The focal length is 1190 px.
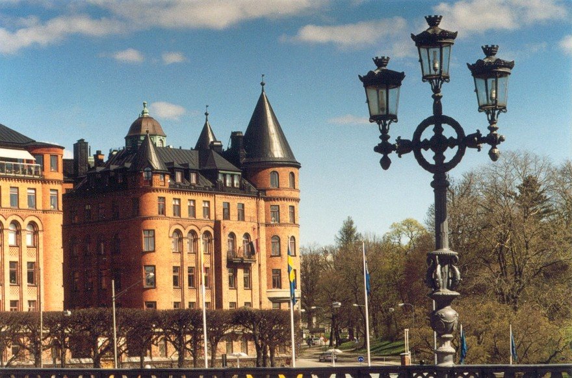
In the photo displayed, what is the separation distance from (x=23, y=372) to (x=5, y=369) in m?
1.05

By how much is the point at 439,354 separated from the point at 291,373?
5705 mm

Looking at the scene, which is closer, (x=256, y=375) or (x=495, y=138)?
(x=495, y=138)

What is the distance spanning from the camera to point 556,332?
258 ft

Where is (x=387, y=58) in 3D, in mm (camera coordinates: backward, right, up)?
(-22844, 1952, 2495)

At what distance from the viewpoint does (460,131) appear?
21.4 m

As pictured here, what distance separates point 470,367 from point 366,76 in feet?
20.0

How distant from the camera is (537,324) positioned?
7950cm

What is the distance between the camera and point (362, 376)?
25.5 metres

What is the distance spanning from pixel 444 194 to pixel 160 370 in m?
9.45

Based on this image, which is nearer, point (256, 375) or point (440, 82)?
point (440, 82)

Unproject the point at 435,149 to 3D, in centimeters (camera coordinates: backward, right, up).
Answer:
(-2138, 268, 70)

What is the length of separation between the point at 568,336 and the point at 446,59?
60.5 m

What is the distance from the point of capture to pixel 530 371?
23.5 m

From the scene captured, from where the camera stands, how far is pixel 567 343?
3083 inches

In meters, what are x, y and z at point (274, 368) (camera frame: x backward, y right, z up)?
(-26.41, -0.25, -3.98)

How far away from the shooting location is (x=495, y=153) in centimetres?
2223

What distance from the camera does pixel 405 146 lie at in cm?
2220

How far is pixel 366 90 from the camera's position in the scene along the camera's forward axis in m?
22.6

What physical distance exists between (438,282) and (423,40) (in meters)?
4.39

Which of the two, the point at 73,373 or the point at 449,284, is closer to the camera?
the point at 449,284
